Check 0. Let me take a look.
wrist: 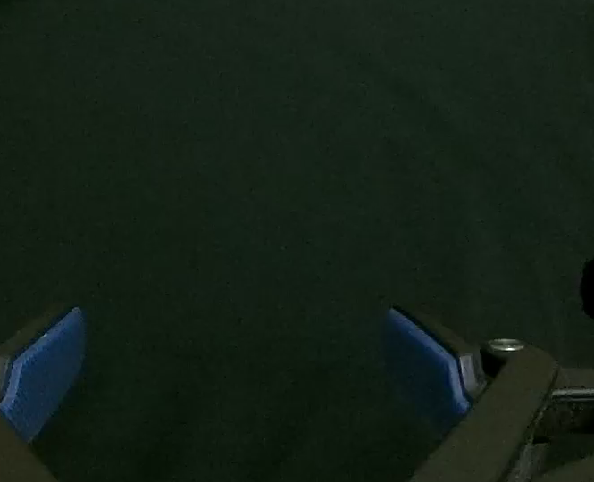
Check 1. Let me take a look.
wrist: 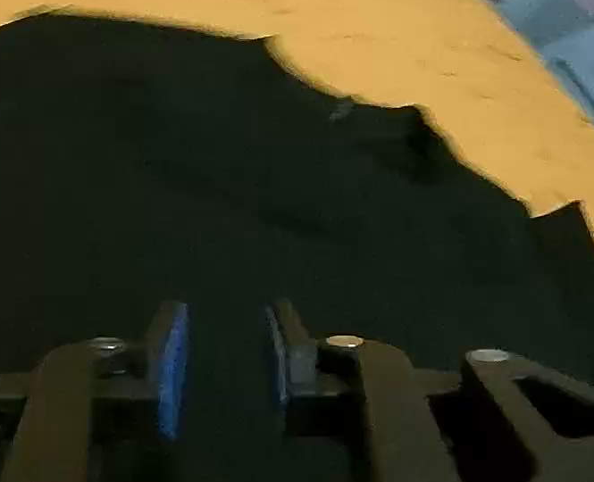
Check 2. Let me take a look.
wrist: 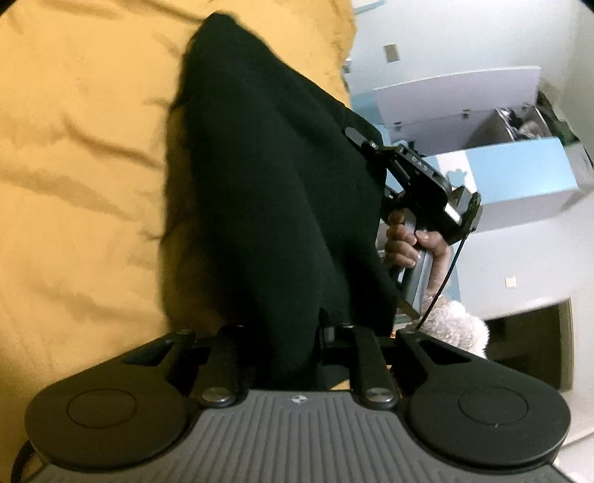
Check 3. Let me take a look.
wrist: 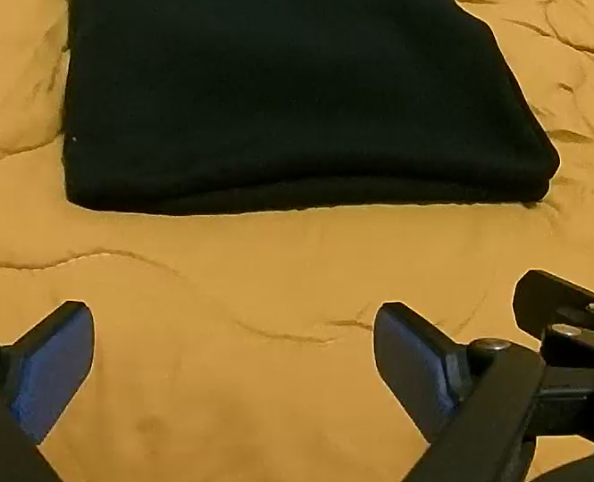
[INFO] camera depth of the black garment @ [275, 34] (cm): 38.7
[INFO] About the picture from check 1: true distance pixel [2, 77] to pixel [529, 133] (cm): 69.7
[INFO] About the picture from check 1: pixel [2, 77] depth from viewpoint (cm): 30.4
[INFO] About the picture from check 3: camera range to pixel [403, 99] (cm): 38.1
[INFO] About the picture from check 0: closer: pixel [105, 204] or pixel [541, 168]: pixel [105, 204]
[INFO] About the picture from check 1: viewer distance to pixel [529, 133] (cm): 83.7
